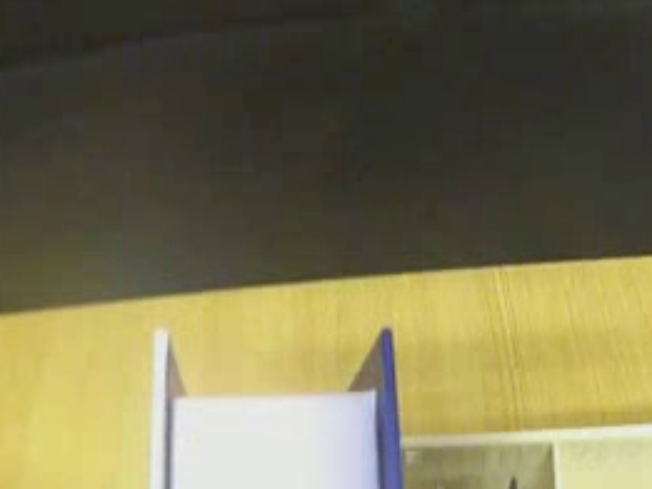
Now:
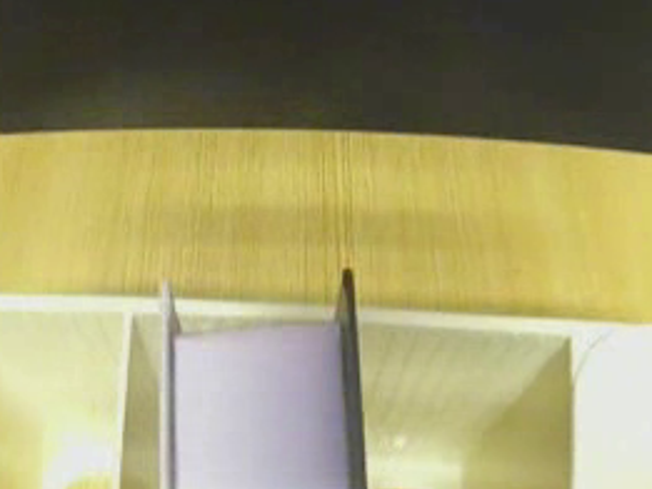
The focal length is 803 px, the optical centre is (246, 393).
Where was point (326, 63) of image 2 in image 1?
[484, 212]
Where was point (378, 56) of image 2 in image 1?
[528, 201]
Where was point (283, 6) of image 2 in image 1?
[447, 168]
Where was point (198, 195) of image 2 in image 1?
[384, 337]
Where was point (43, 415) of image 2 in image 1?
out of view
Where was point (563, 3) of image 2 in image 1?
out of view
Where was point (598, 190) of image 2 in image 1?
out of view
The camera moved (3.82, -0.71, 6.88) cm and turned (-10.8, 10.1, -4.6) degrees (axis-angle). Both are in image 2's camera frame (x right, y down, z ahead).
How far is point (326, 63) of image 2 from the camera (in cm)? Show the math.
Match in image 1: (484, 212)
Lens distortion: too large to triangulate
Depth ≈ 42.2 cm
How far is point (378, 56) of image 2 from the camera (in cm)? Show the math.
Match in image 1: (528, 201)
Lens distortion: too large to triangulate
Depth ≈ 40.9 cm
